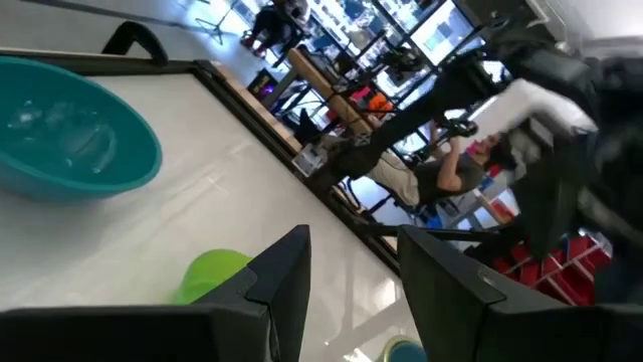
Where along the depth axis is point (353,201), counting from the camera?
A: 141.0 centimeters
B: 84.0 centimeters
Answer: B
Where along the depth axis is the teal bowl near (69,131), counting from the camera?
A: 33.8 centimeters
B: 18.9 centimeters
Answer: A
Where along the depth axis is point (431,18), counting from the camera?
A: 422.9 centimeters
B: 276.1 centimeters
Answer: A
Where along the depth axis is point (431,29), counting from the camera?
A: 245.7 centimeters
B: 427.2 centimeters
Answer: B
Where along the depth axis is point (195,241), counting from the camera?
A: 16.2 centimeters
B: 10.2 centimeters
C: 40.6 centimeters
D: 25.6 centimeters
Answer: C
